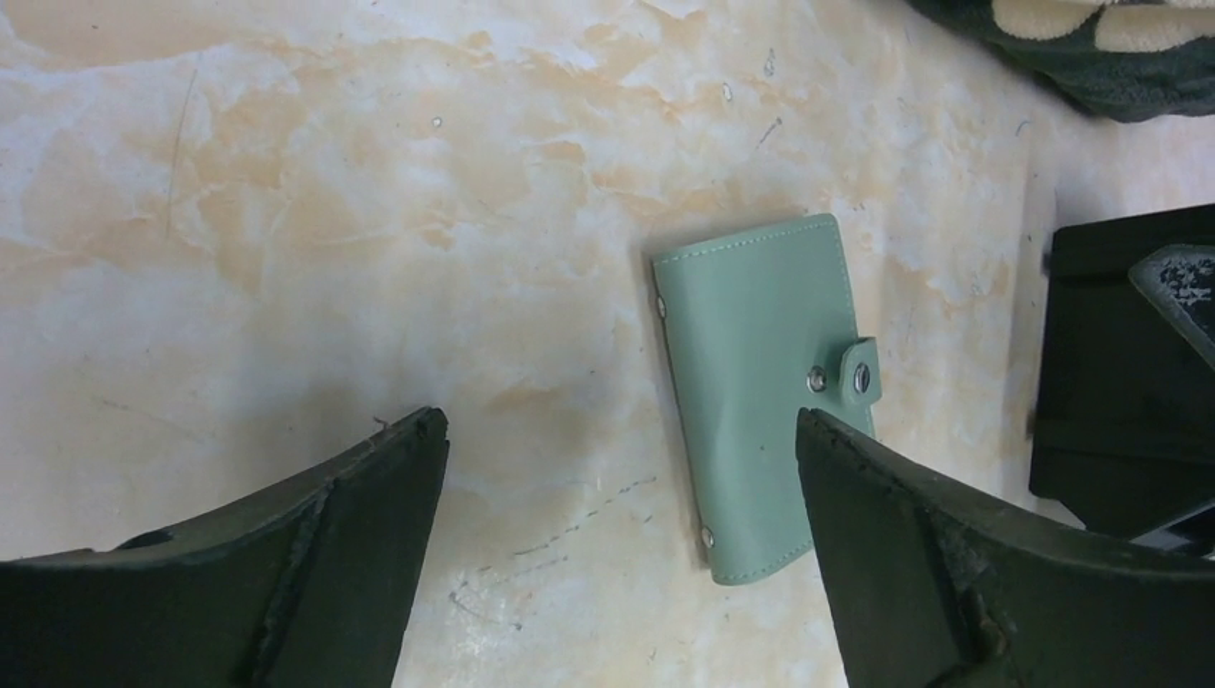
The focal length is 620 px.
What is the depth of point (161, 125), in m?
0.125
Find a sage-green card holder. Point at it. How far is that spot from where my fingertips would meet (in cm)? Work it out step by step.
Where the fingertips would meet: pixel (617, 424), depth ≈ 14.9 cm
Sage-green card holder: pixel (770, 351), depth ≈ 19.4 cm
Ahead = object depth - fingertip depth = 19.4 - 14.9 = 4.5 cm
Right of the fingertips ≈ 4.8 cm
Down from the fingertips ≈ -1.7 cm
Total distance = sqrt(ahead^2 + right^2 + down^2) = sqrt(4.5^2 + 4.8^2 + (-1.7)^2) = 6.8 cm
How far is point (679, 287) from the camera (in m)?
0.182
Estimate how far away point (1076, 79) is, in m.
0.297
